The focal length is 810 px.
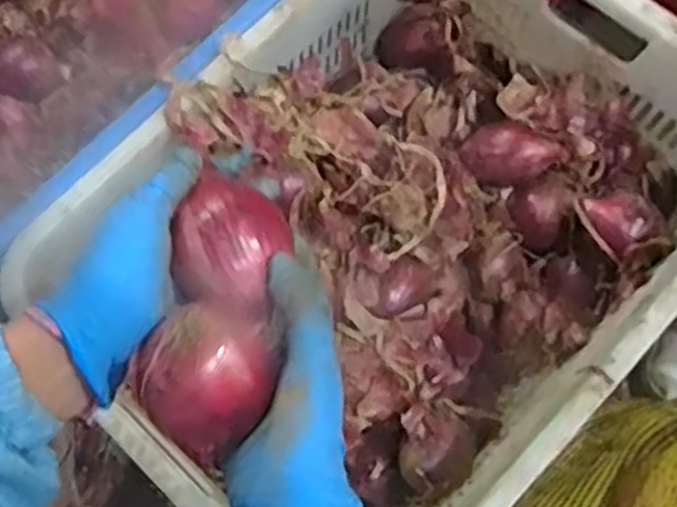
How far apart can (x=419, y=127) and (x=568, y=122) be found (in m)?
0.151

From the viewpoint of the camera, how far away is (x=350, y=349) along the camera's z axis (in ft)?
2.421

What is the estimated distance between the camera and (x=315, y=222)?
2.556 feet

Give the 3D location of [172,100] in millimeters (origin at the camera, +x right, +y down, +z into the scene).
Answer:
(-151, -137, 704)

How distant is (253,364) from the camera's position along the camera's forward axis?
1.283 feet

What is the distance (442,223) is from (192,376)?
1.695 feet

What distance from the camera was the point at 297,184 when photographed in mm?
759

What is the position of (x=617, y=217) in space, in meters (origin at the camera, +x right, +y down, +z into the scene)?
(0.260, -0.035, 0.824)

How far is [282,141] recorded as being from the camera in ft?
2.476

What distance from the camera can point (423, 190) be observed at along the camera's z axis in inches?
31.29

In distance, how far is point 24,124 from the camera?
0.833m

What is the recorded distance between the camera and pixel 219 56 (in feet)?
2.370

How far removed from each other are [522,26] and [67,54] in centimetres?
48.6

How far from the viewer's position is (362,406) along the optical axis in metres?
0.734

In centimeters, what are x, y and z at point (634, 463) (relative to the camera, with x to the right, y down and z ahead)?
(24.7, 18.0, 73.8)

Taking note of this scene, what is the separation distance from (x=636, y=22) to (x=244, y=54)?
359 millimetres

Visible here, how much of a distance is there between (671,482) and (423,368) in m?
0.213
